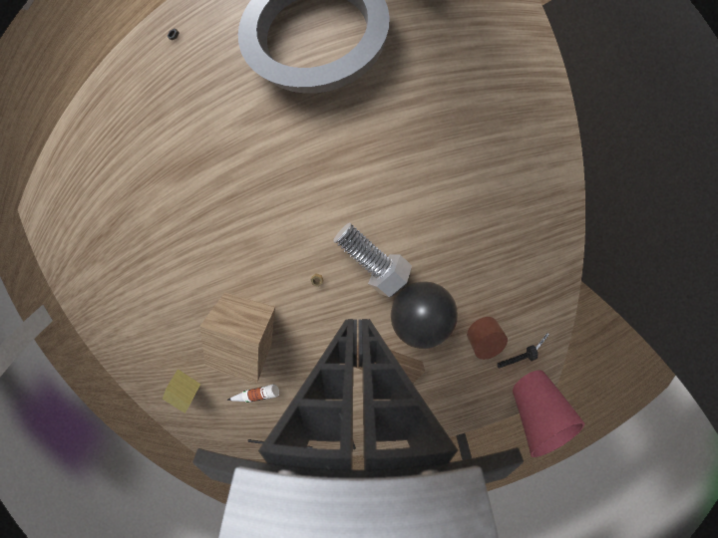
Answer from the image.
Given the marker at pixel <257, 394> and the ball at pixel <424, 315>, return the one farther from the camera.
=> marker
For this photo, is the cylinder at pixel <487, 338> or the bolt at pixel <375, 261> closer to the camera?
=> bolt
What's the depth to the nut at pixel <317, 283>? In metres, please.
=> 0.231
how far away is the surface at <556, 398> from the camera in this shot
In metres, please.
=> 0.245
camera to the surface at <179, 141> distance pls
In metres, please.
=> 0.173
